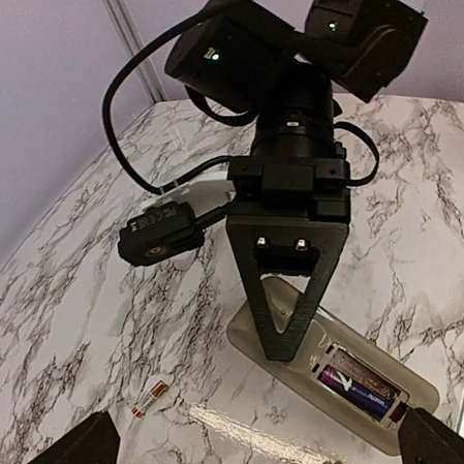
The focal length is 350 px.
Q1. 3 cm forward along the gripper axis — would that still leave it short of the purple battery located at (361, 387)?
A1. Yes.

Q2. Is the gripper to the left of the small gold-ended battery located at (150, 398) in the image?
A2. No.

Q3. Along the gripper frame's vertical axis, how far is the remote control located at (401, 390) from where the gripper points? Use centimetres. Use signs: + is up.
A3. -5.1

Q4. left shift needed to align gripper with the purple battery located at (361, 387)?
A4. No.

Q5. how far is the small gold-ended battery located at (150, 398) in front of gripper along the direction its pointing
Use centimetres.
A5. 16.0

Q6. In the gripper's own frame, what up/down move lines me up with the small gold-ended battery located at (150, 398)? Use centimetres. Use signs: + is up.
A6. -16.5

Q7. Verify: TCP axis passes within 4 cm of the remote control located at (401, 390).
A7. No.

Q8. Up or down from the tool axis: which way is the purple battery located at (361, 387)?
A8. down

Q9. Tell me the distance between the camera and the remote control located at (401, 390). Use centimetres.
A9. 17.0

